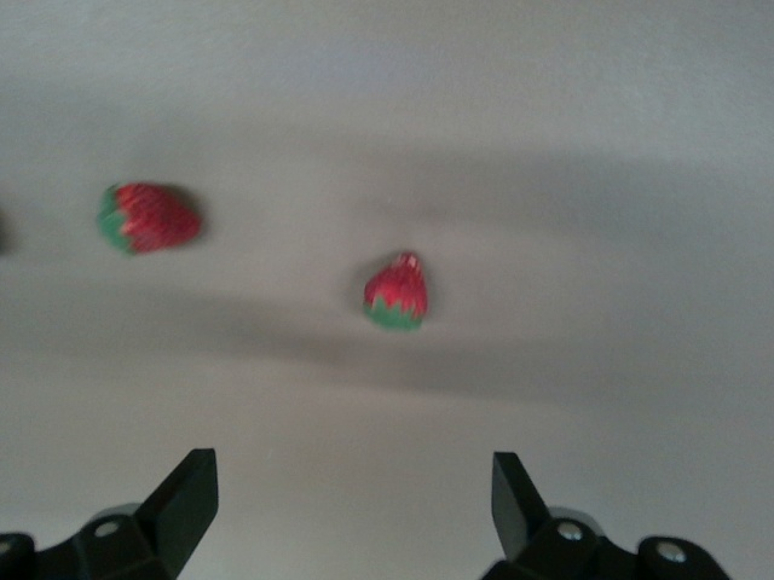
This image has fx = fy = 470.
From the viewpoint of this photo, the small red strawberry located at (143, 218) is 8 in away.
For pointing at the small red strawberry located at (143, 218), the required shift in the wrist image is up.
Laterally, the small red strawberry located at (143, 218) lies away from the gripper tips by 4 in to the left.
